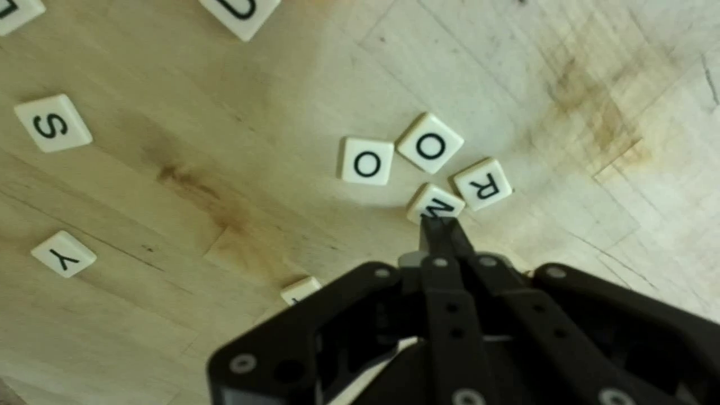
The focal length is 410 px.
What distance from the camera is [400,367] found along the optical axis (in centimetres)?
8.8

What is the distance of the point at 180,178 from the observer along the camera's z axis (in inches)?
6.56

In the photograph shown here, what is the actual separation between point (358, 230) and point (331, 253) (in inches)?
0.71

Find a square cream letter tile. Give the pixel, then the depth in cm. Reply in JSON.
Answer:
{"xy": [433, 202], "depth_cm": 17.7}

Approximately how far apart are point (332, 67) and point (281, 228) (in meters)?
0.074

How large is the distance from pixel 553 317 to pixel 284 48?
0.116 meters

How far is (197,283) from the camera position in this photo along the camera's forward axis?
0.197m

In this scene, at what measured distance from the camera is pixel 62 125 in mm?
149

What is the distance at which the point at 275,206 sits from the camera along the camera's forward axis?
17.6 centimetres

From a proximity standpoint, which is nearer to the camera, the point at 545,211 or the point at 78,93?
the point at 78,93

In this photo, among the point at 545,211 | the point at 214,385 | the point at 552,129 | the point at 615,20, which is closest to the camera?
the point at 214,385

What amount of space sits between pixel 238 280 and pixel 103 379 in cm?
11.2

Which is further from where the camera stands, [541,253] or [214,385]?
[541,253]

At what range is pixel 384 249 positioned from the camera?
19.0cm

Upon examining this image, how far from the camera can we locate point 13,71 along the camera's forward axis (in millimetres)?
142

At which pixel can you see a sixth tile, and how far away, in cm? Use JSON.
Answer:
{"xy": [63, 253], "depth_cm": 17.9}

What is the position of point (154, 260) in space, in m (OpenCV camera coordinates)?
(-0.095, 0.025, 0.189)

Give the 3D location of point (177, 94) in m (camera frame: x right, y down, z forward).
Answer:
(-0.067, -0.040, 0.149)

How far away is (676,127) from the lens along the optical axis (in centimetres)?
16.3
